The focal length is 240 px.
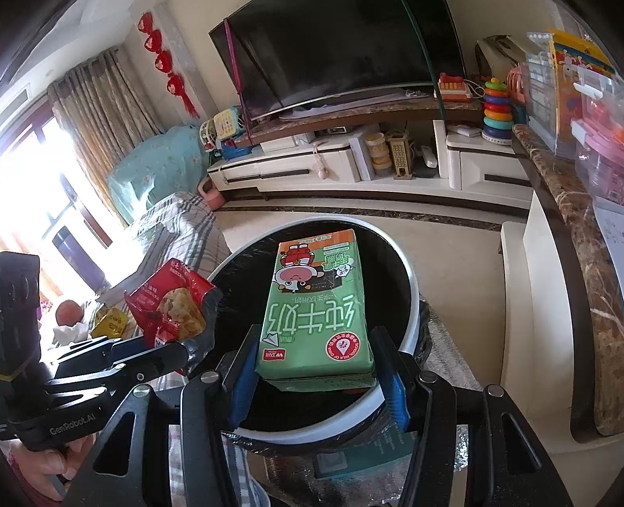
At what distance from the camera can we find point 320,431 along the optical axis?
0.102 meters

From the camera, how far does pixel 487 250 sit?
0.690 meters

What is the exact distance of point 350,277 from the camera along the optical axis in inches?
4.46

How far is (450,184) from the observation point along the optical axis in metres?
0.830

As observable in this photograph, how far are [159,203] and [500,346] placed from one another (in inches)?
41.43

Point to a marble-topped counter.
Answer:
(579,249)

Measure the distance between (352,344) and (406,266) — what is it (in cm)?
8.8

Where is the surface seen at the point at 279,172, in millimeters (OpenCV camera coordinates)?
(-180, -443, 1274)

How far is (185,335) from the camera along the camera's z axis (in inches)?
5.10

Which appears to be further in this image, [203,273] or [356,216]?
[356,216]

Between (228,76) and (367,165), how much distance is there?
126.1 centimetres

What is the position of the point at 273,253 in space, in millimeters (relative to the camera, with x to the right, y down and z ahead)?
(-40, 0, 251)

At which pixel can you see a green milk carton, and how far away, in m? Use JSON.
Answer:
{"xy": [317, 308], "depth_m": 0.102}

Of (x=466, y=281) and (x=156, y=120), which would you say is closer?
(x=466, y=281)

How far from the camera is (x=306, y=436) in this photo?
101mm

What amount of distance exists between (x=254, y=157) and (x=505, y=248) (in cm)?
128.6

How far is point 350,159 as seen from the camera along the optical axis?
1005 millimetres

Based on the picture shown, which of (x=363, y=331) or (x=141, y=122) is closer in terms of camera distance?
(x=363, y=331)

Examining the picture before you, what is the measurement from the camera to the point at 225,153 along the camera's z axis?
150.2 cm
